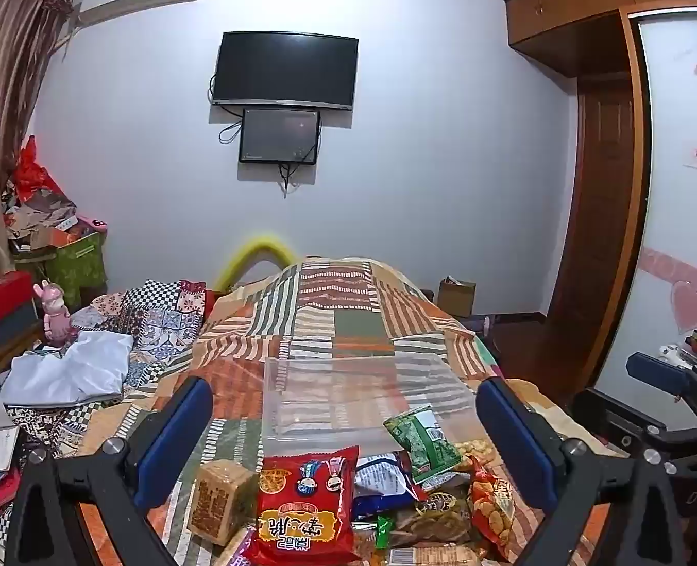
Question: Let me know the depth of pixel (398, 257). I need it in millimeters.
Answer: 1887

Question: Is pixel (498, 372) further away from the camera than pixel (397, 210)?
Answer: No

Question: Pixel (526, 425) vs pixel (203, 136): is the first one nearer the camera?
Answer: Yes

